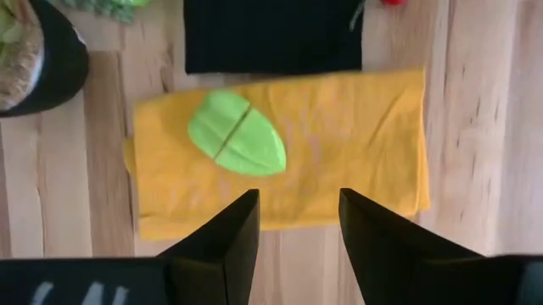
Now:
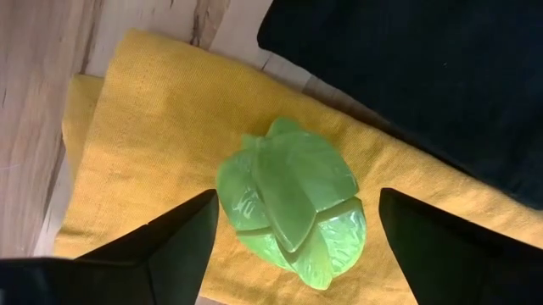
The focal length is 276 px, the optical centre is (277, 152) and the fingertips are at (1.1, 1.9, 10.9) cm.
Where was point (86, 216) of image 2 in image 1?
[150, 203]
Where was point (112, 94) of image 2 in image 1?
[139, 131]
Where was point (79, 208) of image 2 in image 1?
[144, 200]
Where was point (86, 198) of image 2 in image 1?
[146, 192]
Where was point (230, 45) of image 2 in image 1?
[182, 85]
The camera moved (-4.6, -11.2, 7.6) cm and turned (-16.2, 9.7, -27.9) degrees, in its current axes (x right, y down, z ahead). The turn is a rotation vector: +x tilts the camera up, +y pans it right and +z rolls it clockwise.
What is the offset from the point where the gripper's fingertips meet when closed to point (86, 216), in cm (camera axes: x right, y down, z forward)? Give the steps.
Match in image 1: (150, 203)
Lens distortion: small
Without the rotation = (150, 203) rotated by (16.2, -9.7, 27.9) degrees = (95, 42)
Parallax in y = 42 - 216 = -174 px
Pixels from centre = 42 - 152 = -110 px
Depth = (focal length * move down - pixels from centre * move ahead) / parallax = (276 * (-11.2) - (-110) * 7.6) / (-174) = (-3091.2 - (-836)) / (-174) = -2255.2 / (-174) = 13.0 cm
Right of the camera = (x - centre x) * depth / focal length = (86 - 277) * 13.0 / 276 = -9.0 cm
Down from the camera = (y - centre y) * depth / focal length = (216 - 152) * 13.0 / 276 = 3.0 cm
From the fingertips = (right, down, depth) - fingertips = (-9.0, 3.0, 13.0) - (1.1, 1.9, 10.9) = (-10.1, 1.1, 2.1) cm
Between the fingers? no
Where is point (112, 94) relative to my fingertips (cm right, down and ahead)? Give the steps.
Match in image 1: (139, 131)
Lens distortion: small
Without the rotation = (139, 131) rotated by (16.2, -9.7, 27.9) degrees = (111, -47)
Parallax in y = -47 - 94 = -141 px
Pixels from centre = -47 - 152 = -199 px
Depth = (focal length * move down - pixels from centre * move ahead) / parallax = (276 * (-11.2) - (-199) * 7.6) / (-141) = (-3091.2 - (-1512.4)) / (-141) = -1578.8 / (-141) = 11.2 cm
Right of the camera = (x - centre x) * depth / focal length = (112 - 277) * 11.2 / 276 = -6.7 cm
Down from the camera = (y - centre y) * depth / focal length = (94 - 152) * 11.2 / 276 = -2.4 cm
From the fingertips = (right, down, depth) - fingertips = (-6.7, -2.4, 11.2) - (1.1, 1.9, 10.9) = (-7.8, -4.3, 0.3) cm
Between the fingers? no
